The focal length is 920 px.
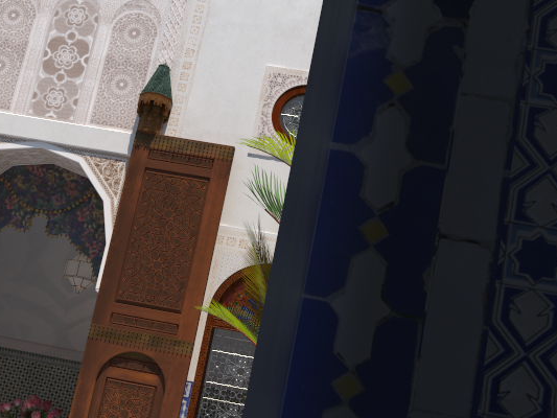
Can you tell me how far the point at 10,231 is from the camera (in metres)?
7.55

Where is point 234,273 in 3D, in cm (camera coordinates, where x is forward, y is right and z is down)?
(503, -24, 36)

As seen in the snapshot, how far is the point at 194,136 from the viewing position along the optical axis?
5286 millimetres

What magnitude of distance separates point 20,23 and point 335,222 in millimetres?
5587

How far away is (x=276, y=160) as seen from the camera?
5.23 meters

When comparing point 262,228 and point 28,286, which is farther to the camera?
point 28,286

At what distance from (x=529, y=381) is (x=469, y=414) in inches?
0.8

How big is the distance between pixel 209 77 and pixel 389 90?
517 cm

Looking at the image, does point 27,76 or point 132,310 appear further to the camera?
point 27,76

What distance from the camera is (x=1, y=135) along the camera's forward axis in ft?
17.4

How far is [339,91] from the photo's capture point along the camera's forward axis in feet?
0.90

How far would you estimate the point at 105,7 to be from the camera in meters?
5.54

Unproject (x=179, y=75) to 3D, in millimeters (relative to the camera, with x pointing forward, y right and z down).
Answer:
(5398, -582, -774)

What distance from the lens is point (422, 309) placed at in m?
0.27

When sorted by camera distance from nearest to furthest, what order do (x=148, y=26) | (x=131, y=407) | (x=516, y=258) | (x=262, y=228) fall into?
(x=516, y=258), (x=131, y=407), (x=262, y=228), (x=148, y=26)

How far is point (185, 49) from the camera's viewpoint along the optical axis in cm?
545

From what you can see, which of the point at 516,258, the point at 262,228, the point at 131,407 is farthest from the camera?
the point at 262,228

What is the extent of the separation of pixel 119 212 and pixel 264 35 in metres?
1.37

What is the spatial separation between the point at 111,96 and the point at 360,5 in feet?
17.0

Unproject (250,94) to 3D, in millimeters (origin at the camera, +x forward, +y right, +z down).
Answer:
(5359, -166, -657)

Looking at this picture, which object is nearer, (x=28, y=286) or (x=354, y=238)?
(x=354, y=238)

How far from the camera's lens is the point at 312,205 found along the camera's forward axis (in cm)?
23

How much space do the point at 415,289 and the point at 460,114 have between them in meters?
0.06
